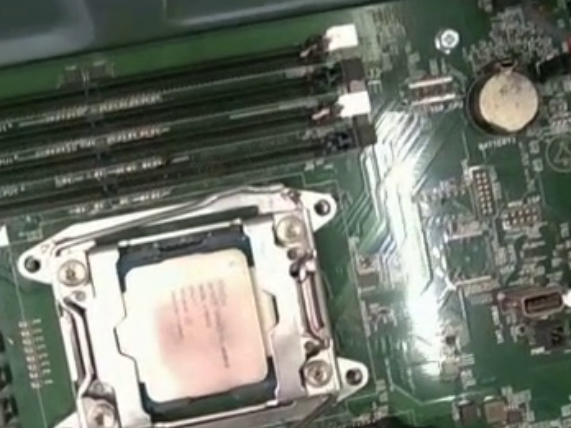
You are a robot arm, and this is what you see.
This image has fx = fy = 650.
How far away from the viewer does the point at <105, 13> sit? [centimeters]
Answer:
I'd say 17.8 centimeters.
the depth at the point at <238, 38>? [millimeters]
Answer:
Close to 210 millimeters.
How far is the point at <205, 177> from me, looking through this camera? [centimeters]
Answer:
Around 20.6 centimeters.
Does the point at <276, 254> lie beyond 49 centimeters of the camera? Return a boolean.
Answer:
False
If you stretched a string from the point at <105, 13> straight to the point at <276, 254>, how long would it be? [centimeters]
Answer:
They're about 8.8 centimeters apart.
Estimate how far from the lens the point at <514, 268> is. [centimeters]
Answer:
That's 22.7 centimeters.
